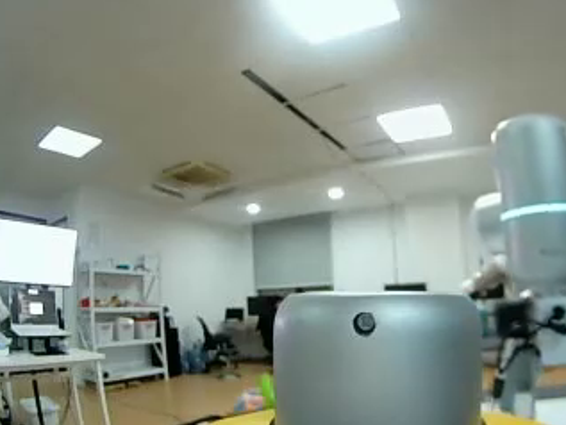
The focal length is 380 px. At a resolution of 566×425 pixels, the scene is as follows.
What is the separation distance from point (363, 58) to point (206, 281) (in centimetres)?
450.5

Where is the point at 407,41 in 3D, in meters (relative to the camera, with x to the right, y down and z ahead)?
(0.770, -1.177, 2.281)

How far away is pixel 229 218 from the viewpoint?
6.280 meters

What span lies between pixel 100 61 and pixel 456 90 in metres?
2.788

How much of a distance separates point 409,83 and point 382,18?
0.888 meters

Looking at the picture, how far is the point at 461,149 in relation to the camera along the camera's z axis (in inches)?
148.93

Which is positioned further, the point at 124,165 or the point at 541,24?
the point at 124,165

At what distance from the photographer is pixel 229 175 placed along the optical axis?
186.84 inches

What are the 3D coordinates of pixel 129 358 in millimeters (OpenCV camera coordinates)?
(-2210, 1860, 4633)

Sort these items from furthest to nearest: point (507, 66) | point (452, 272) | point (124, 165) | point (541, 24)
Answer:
point (452, 272), point (124, 165), point (507, 66), point (541, 24)

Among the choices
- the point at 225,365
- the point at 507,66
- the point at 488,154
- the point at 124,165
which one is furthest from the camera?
the point at 225,365

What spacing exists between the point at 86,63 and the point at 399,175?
366.5cm

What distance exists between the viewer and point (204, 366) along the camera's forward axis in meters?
5.331

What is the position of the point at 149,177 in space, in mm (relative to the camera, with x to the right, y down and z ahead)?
(-1765, -471, 4721)

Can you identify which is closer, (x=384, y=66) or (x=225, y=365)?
(x=384, y=66)

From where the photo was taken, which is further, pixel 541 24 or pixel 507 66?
pixel 507 66

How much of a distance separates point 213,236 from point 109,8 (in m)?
4.676

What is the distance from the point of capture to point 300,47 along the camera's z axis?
2428 millimetres

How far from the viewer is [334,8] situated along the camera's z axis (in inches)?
75.26

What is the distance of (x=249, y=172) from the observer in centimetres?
467.8

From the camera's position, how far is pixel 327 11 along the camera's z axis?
6.372 ft

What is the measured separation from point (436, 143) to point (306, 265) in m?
2.993

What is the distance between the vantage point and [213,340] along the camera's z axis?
5.511 metres
